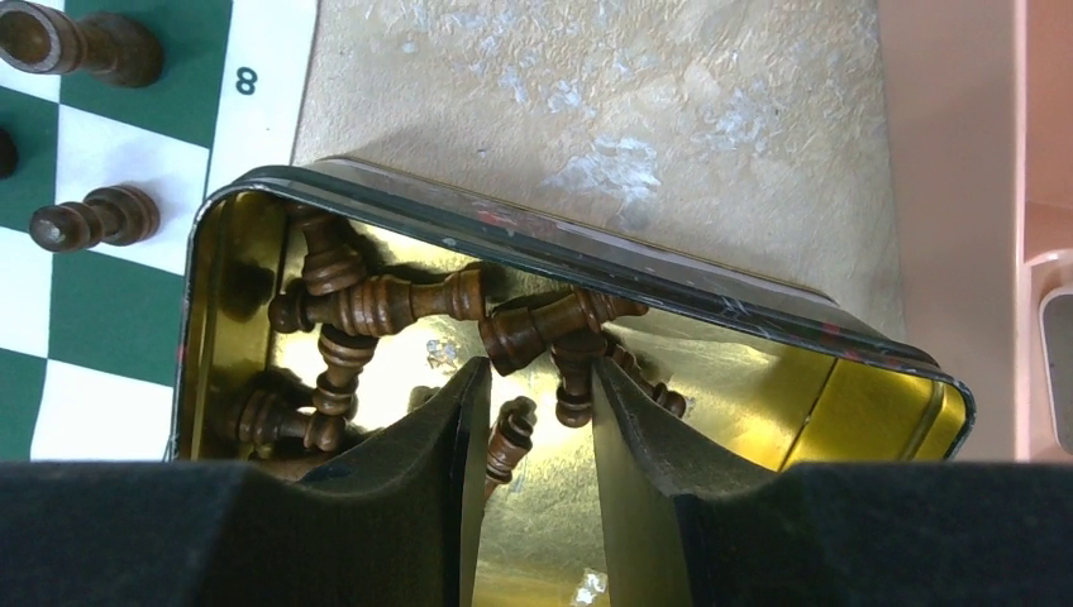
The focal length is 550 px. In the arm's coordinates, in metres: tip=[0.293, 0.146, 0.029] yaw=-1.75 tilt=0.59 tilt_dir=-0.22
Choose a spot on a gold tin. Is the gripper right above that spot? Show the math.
Gold tin: pixel (806, 391)
Where the gripper would land: (540, 368)
Offset right in the image ≈ 0.087 m
Offset up in the image ≈ -0.019 m
Image right, in the arm's axes = (cos(yaw), sin(yaw)) = (cos(-1.75), sin(-1.75)) = (-0.178, -0.984)
Image up, in the arm's axes = (-sin(yaw), cos(yaw)) = (0.984, -0.178)
Move = offset right · image right + offset up · image up = 0.087 · (-0.178, -0.984) + (-0.019) · (0.984, -0.178) = (-0.034, -0.082) m
Target = tip + move = (0.293, 0.146) + (-0.034, -0.082) = (0.259, 0.064) m
Distance to move = √((-0.034)² + (-0.082)²) = 0.089 m
Lined up (within 0.02 m)? 0.089 ≥ 0.02, so no
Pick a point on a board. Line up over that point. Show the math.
Board: pixel (168, 138)
Where the gripper would land: (540, 368)
Offset right in the image ≈ -0.097 m
Offset up in the image ≈ 0.060 m
Image right, in the arm's axes = (cos(yaw), sin(yaw)) = (cos(-1.75), sin(-1.75)) = (-0.178, -0.984)
Image up, in the arm's axes = (-sin(yaw), cos(yaw)) = (0.984, -0.178)
Move = offset right · image right + offset up · image up = -0.097 · (-0.178, -0.984) + 0.060 · (0.984, -0.178) = (0.076, 0.085) m
Target = tip + move = (0.293, 0.146) + (0.076, 0.085) = (0.369, 0.231) m
Distance to move = √(0.076² + 0.085²) = 0.114 m
Lined up already (within 0.02 m)? 0.114 ≥ 0.02, so no
